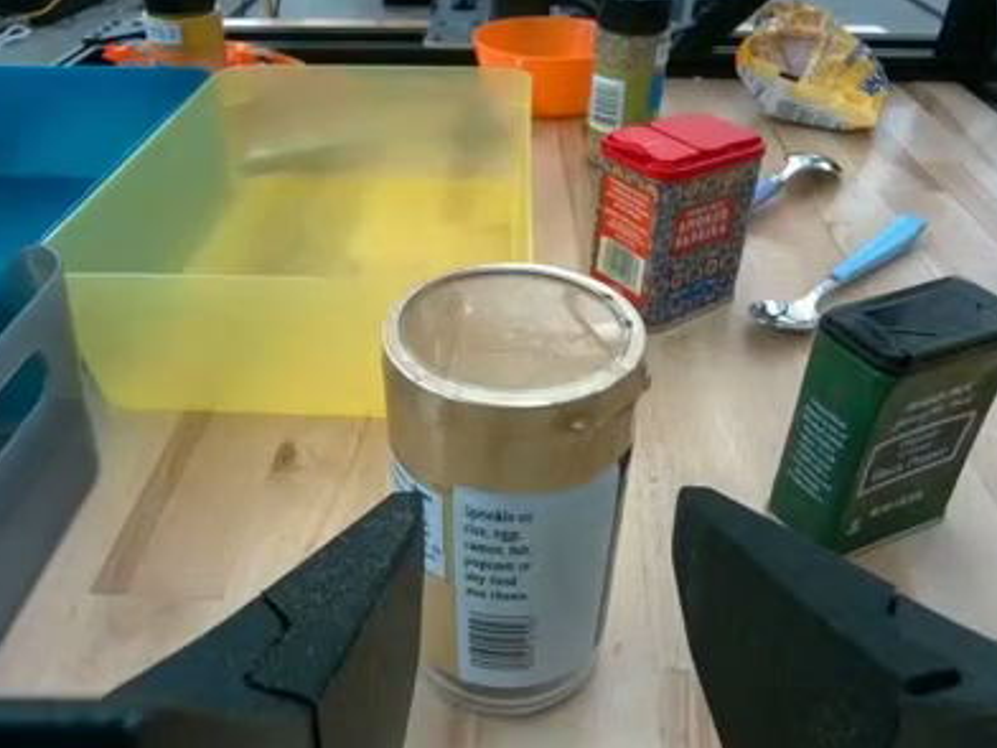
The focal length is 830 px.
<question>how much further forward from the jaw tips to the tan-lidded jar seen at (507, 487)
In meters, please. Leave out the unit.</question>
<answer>0.06</answer>
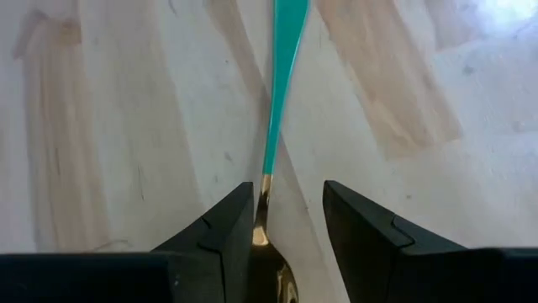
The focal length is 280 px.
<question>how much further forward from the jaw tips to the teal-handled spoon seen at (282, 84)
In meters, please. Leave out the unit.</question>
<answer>0.05</answer>
